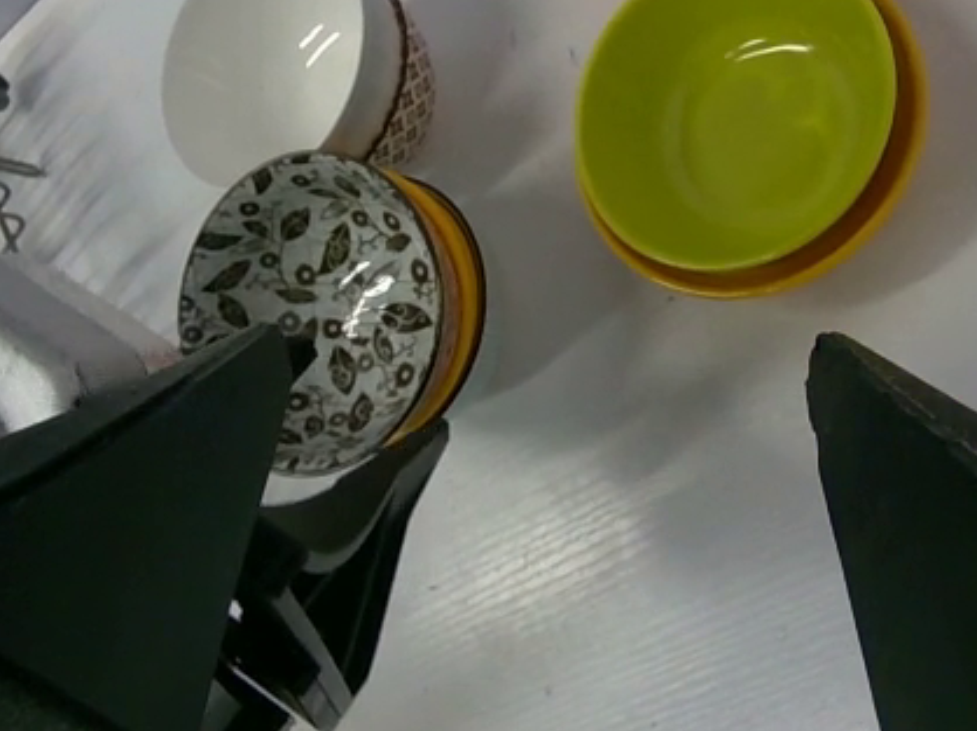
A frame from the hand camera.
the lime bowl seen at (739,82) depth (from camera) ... 35 centimetres
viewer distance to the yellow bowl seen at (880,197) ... 29 centimetres
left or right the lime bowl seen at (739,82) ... Right
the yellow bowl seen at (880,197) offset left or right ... Right 10 centimetres
